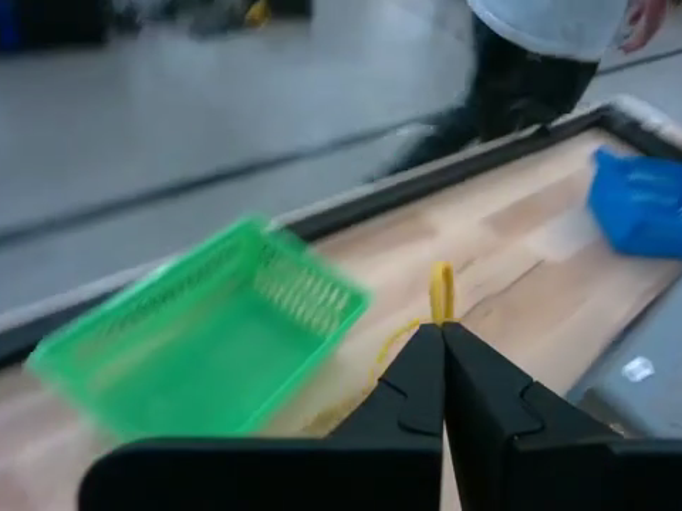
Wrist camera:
For a two-finger grasp, how wide is the green basket located at (189,355)? No need to be exact.
Somewhere near 15 centimetres.
Compute the depth of the green basket located at (189,355) in camera coordinates. No need to be exact.
Roughly 30 centimetres.
